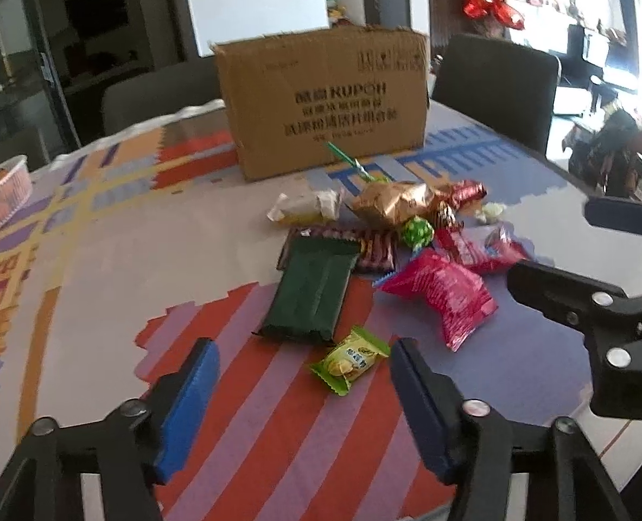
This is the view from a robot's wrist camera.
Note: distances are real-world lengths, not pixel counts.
The Euclidean distance from pixel (521, 193) to pixel (227, 15) measures 138.6 centimetres.
Of pixel (156, 195) and pixel (295, 21), the camera is farther from pixel (295, 21).
Of pixel (227, 15) and pixel (280, 203), the one sitting further away is pixel (227, 15).
Of the pair pixel (578, 311) and pixel (277, 365), the one farther out is pixel (277, 365).
From where the picture was taken, pixel (521, 193) is about 31.3 centimetres away.
The estimated distance from pixel (295, 21) to pixel (280, 203) is 137.6 centimetres.
